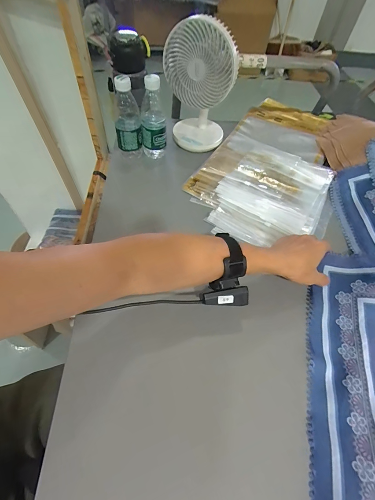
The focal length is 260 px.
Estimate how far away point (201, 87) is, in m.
0.55
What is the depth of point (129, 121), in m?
0.57
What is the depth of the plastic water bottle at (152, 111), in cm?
60.4
